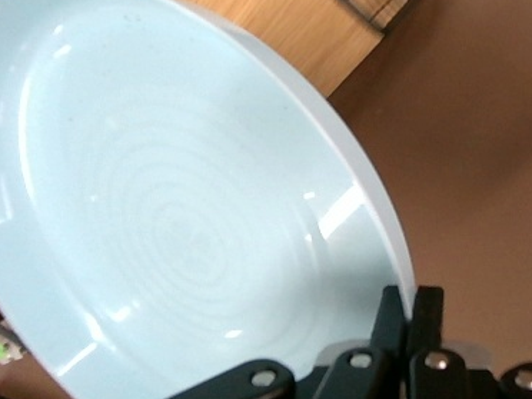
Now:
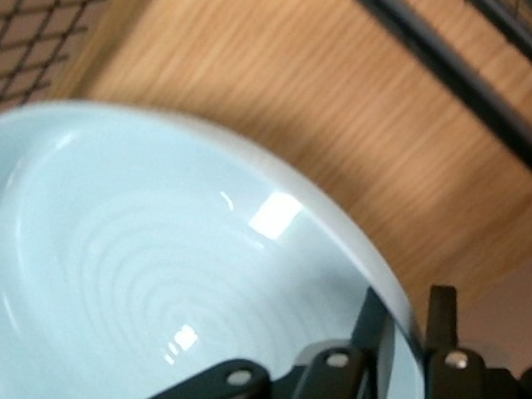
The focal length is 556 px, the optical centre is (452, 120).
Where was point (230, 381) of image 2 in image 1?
on the gripper
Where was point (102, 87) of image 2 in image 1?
out of view
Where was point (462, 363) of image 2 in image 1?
on the gripper
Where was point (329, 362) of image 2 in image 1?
on the gripper
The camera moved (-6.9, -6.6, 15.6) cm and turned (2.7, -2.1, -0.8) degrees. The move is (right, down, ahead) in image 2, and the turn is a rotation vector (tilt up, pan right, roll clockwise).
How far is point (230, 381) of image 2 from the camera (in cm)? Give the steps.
In image 1: it moves with the camera, so can't triangulate
Depth ≈ 10.8 cm
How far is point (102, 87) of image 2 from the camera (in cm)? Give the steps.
In image 1: out of view, so can't triangulate
Depth ≈ 17.5 cm
